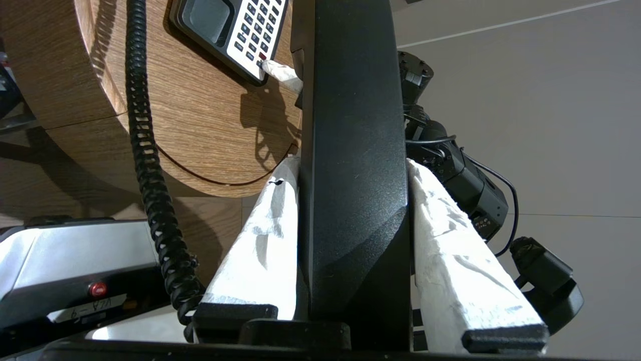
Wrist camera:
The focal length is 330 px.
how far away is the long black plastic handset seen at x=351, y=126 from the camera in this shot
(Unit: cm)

Approx. 10.4 cm

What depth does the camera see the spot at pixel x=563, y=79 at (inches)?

Approx. 32.9 in

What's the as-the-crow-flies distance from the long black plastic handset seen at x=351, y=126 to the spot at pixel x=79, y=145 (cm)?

Approx. 41.3 cm

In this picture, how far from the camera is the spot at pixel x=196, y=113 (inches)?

Approx. 16.3 in

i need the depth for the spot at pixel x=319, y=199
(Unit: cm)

Approx. 9.5 cm

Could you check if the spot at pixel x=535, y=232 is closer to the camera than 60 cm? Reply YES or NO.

NO

